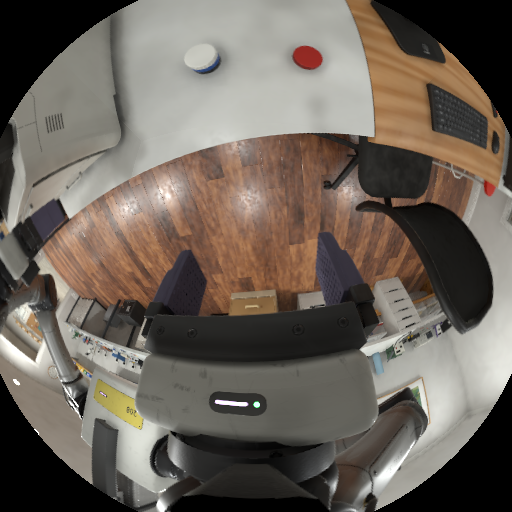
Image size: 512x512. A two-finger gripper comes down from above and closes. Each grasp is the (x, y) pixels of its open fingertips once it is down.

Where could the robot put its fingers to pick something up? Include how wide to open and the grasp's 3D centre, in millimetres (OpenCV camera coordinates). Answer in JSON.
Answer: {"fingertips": [[288, 49], [324, 69]], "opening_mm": 75, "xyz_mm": [90, -352, 142]}

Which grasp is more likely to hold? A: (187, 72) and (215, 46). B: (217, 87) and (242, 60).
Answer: A

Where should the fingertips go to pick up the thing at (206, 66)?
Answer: [[187, 72], [223, 50]]

